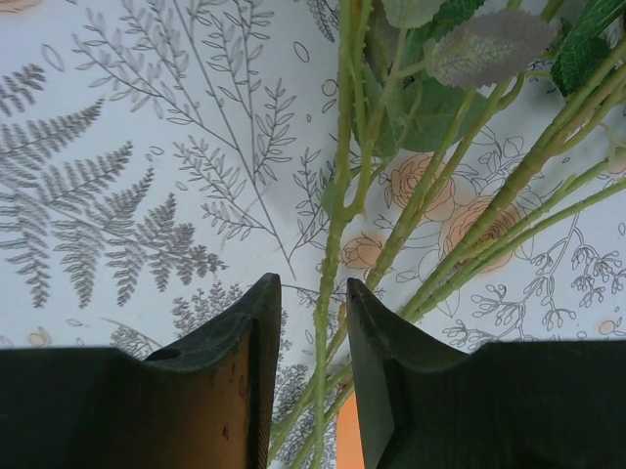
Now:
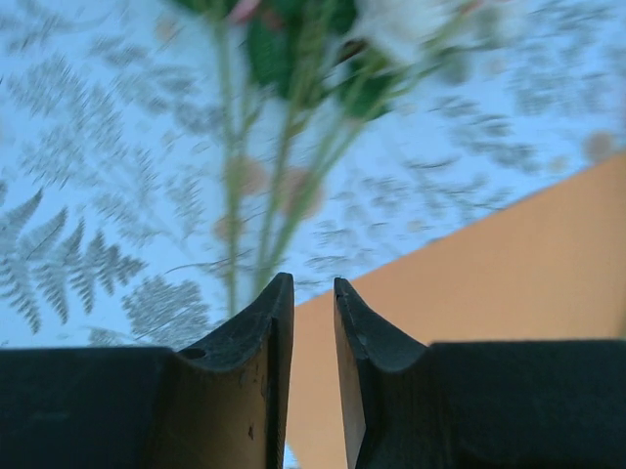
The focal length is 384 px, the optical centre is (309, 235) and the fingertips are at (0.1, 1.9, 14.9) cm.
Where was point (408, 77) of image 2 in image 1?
out of view
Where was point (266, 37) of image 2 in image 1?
out of view
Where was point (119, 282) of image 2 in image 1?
[178, 278]
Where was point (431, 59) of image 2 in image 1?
out of view
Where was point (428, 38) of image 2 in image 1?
out of view
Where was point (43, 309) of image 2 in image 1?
[56, 280]
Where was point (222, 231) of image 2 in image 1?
[356, 254]
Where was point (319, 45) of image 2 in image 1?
out of view
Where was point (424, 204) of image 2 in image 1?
out of view
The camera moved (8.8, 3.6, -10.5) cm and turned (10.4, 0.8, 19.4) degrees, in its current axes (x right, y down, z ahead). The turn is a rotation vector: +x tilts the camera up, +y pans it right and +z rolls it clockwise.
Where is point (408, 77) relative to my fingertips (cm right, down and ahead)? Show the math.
In image 1: out of view, so can't triangulate
Depth ≈ 28.1 cm
Right of the camera = (x - centre x) × depth / focal length = (408 - 309) × 28.1 / 384 = 7.2 cm
Down from the camera = (y - centre y) × depth / focal length = (77 - 235) × 28.1 / 384 = -11.6 cm
Offset = (right, down, depth) - fingertips = (7.2, -11.6, 28.1) - (0.1, 1.9, 14.9) = (7.1, -13.5, 13.2) cm
Between the fingers? no
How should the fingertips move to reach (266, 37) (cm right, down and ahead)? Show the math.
In image 1: out of view, so can't triangulate
Depth ≈ 23.9 cm
Right of the camera = (x - centre x) × depth / focal length = (266 - 309) × 23.9 / 384 = -2.7 cm
Down from the camera = (y - centre y) × depth / focal length = (37 - 235) × 23.9 / 384 = -12.3 cm
Offset = (right, down, depth) - fingertips = (-2.7, -12.3, 23.9) - (0.1, 1.9, 14.9) = (-2.8, -14.2, 9.0) cm
Between the fingers? no
